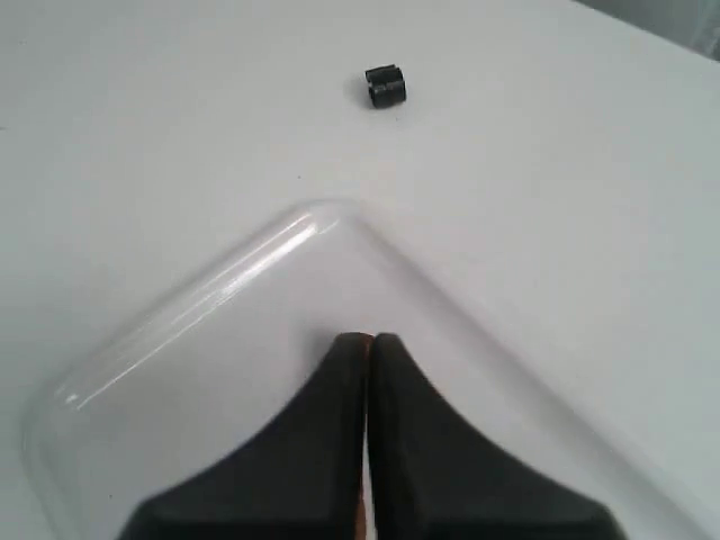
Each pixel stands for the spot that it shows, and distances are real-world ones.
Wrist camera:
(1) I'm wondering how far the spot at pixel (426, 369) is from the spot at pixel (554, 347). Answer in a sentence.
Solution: Between the spot at pixel (554, 347) and the spot at pixel (426, 369), the distance is 6.1cm.
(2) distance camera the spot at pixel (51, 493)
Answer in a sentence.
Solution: The range from the camera to the spot at pixel (51, 493) is 24.6cm.
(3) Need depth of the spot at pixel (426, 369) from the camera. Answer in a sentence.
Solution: The spot at pixel (426, 369) has a depth from the camera of 26.2cm.
